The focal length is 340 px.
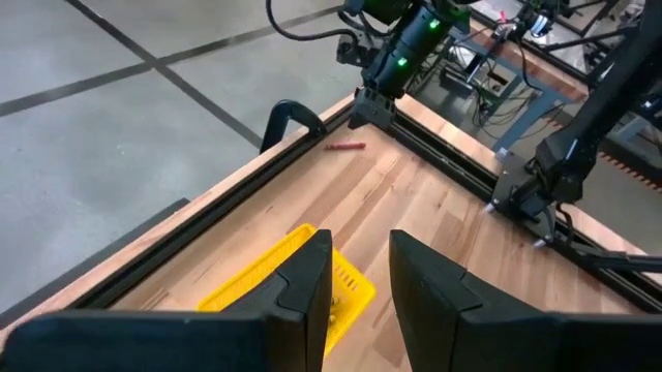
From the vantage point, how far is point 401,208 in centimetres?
54.6

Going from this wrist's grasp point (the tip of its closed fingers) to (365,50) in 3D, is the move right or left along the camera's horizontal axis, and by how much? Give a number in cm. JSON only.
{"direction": "right", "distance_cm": 3.3}

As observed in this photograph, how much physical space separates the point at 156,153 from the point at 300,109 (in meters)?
1.24

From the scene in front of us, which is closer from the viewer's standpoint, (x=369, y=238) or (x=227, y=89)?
(x=369, y=238)

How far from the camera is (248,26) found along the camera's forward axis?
256.7 cm

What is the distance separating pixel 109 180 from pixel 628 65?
1612mm

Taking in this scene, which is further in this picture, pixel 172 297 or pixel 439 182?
pixel 439 182

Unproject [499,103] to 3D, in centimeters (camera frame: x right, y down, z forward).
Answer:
(122.9, -63.0, 246.7)

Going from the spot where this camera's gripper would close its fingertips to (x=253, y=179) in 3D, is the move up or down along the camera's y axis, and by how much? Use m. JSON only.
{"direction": "up", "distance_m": 0.032}

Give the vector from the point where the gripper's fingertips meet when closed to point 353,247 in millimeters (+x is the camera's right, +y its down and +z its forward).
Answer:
(18, 62, 356)

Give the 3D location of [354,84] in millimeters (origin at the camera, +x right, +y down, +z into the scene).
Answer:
(160, -792, 2537)

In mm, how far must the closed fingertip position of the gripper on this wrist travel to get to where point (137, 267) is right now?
321

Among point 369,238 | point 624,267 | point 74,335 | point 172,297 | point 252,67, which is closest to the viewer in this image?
point 74,335

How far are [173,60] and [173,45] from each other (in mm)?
160

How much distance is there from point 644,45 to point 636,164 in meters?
3.56

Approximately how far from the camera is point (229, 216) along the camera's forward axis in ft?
1.41

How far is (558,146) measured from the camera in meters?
0.53

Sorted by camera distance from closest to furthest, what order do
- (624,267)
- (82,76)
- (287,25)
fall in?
1. (624,267)
2. (82,76)
3. (287,25)

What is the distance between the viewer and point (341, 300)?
39.6 centimetres

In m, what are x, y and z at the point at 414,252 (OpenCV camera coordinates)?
(0.021, 0.016, 0.085)

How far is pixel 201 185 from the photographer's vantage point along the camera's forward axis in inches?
59.01

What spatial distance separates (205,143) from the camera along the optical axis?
1.67 metres

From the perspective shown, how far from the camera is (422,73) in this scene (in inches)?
97.58

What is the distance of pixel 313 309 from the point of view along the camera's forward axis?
6.6 cm

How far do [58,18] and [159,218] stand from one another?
1.52 metres

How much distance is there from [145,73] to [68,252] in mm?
1117
